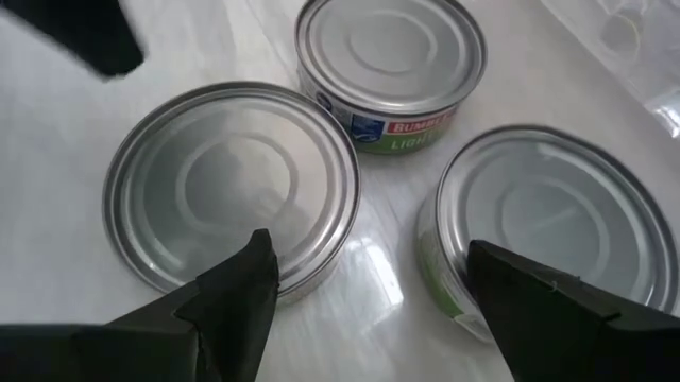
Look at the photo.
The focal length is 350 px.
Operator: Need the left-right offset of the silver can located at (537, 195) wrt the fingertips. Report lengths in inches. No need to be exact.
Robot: Right: 2 in.
